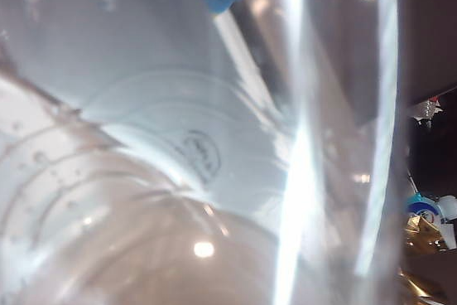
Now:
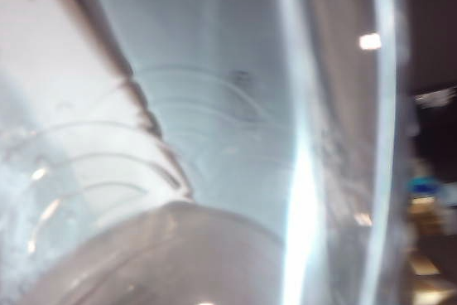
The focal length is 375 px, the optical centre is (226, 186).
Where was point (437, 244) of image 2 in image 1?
[435, 266]
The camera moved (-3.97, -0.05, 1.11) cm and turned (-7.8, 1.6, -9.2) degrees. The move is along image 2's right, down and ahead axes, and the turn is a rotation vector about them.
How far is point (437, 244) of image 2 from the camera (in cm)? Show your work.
In image 1: (435, 266)
Lens distortion: small
With the camera's turn undone = (435, 266) rotated by (7.8, -1.6, 9.2) degrees = (406, 243)
Shift in x = 406 − 437 = -31 px
Pixels from centre = 406 − 226 = 180 px
Depth = (focal length × move right − pixels from centre × move ahead) / shift = (375 × (-3.97) − 180 × 1.11) / (-31) = (-1488.75 − 199.8) / (-31) = -1688.55 / (-31) = 54.5 cm
